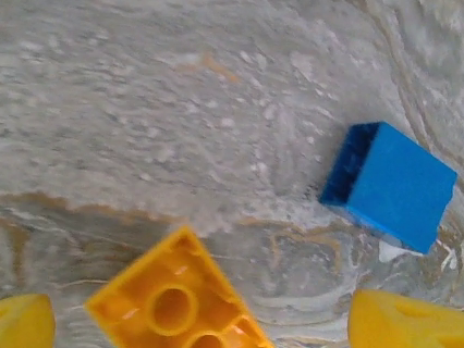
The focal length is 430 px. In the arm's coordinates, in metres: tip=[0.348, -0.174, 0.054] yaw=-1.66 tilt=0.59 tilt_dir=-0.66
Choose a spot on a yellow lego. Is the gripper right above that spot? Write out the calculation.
Yellow lego: pixel (173, 314)
Where the gripper would land: (175, 294)
Gap right in the picture ≈ -0.001 m
Gap up in the picture ≈ -0.005 m
Picture right, in the arm's axes = (cos(yaw), sin(yaw)) = (cos(-1.66), sin(-1.66)) = (-0.089, -0.996)
Picture up, in the arm's axes = (-sin(yaw), cos(yaw)) = (0.996, -0.089)
Move = gap right × picture right + gap up × picture up = -0.001 × (-0.089, -0.996) + (-0.005) × (0.996, -0.089) = (-0.005, 0.001) m
Target = tip + move = (0.348, -0.174) + (-0.005, 0.001) = (0.343, -0.173) m
Distance to move = √((-0.005)² + 0.001²) = 0.005 m
Lined up (within 0.02 m)? 0.005 < 0.02, so yes
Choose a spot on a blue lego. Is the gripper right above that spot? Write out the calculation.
Blue lego: pixel (394, 187)
Where the gripper would land: (175, 294)
Gap right in the picture ≈ 0.076 m
Gap up in the picture ≈ 0.026 m
Picture right, in the arm's axes = (cos(yaw), sin(yaw)) = (cos(-1.66), sin(-1.66)) = (-0.089, -0.996)
Picture up, in the arm's axes = (-sin(yaw), cos(yaw)) = (0.996, -0.089)
Move = gap right × picture right + gap up × picture up = 0.076 × (-0.089, -0.996) + 0.026 × (0.996, -0.089) = (0.019, -0.078) m
Target = tip + move = (0.348, -0.174) + (0.019, -0.078) = (0.367, -0.252) m
Distance to move = √(0.019² + (-0.078)²) = 0.080 m
Lined up (within 0.02 m)? 0.080 ≥ 0.02, so no
